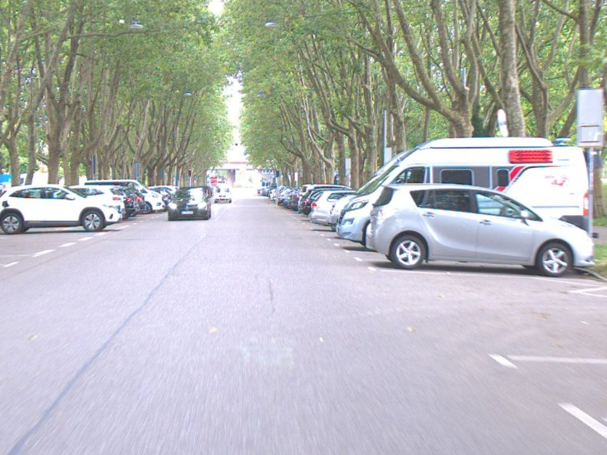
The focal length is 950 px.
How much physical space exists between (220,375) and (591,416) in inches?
115

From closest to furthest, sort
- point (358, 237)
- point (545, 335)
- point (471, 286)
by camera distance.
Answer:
point (545, 335)
point (471, 286)
point (358, 237)

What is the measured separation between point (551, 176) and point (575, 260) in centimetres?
506

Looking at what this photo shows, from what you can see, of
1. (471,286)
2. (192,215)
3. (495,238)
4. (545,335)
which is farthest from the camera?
(192,215)

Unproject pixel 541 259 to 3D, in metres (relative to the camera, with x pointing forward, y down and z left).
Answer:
(18.39, 0.58, -4.54)

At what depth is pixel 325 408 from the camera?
6766mm

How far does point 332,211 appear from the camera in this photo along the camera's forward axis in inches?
1133

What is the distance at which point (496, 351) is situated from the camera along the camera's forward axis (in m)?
9.31

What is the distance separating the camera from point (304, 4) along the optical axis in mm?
50458

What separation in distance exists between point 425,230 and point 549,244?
7.83 ft

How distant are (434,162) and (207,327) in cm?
1337

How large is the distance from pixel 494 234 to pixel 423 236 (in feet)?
4.40

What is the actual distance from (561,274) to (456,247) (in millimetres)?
2041

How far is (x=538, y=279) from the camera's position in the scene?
17.5 metres

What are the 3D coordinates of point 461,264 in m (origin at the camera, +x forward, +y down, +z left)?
(19.77, 0.73, -3.24)

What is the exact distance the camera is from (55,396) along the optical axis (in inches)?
276

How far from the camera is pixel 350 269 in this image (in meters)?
17.8

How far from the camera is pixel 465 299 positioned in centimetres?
1360

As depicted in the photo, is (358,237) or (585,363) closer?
(585,363)

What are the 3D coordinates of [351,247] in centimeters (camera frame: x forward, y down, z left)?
(2406, 47, -120)

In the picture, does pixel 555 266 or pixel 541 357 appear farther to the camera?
pixel 555 266

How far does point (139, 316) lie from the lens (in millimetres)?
11310

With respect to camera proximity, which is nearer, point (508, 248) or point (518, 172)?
point (508, 248)
